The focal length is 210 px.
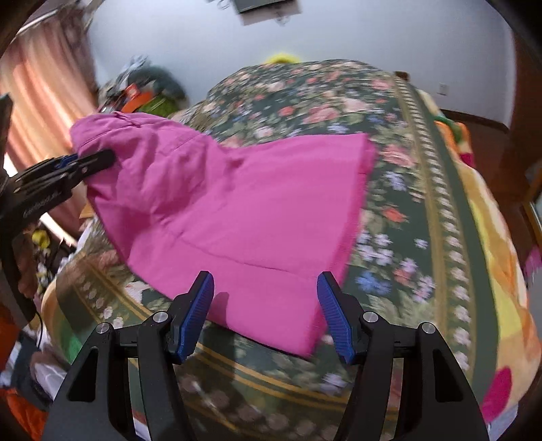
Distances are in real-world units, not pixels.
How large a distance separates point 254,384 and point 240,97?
0.74 metres

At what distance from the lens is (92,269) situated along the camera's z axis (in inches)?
6.22

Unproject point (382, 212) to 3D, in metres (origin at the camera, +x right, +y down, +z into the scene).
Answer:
(0.113, -0.012, 0.179)

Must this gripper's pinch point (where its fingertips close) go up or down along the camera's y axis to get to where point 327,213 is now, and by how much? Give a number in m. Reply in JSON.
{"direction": "up", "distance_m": 0.047}

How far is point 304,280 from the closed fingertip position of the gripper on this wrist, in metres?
0.02

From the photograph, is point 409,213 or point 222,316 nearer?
point 222,316

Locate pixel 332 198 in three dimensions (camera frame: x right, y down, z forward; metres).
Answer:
(0.063, -0.025, 0.187)

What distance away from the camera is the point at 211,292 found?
11.0cm

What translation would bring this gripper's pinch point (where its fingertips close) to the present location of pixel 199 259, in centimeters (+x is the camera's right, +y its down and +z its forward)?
(-5.3, -0.9, 2.9)

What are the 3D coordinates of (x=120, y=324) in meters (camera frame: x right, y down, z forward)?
(-0.103, 0.070, 0.110)

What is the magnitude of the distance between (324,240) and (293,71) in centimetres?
73.2

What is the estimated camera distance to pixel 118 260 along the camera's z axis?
6.70 inches

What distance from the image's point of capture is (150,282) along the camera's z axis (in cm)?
14.7

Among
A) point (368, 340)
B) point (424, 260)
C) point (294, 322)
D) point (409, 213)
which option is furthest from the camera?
point (409, 213)

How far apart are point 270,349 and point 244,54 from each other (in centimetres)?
170.1

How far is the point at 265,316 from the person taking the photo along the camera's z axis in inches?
4.42

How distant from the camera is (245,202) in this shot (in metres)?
0.20

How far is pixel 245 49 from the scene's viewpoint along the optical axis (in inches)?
44.05

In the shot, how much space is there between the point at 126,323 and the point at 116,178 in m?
0.13

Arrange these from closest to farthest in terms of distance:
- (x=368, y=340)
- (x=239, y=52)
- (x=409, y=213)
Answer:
(x=368, y=340) → (x=409, y=213) → (x=239, y=52)

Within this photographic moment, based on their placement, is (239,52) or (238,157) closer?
(238,157)

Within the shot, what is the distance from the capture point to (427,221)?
161 millimetres

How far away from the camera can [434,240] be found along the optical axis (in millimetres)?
146

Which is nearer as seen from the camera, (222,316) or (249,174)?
(222,316)

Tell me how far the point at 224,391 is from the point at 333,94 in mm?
460

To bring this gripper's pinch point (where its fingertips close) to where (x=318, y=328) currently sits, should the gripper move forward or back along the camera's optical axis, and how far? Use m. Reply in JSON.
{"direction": "back", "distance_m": 0.024}

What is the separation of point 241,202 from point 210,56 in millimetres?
1667
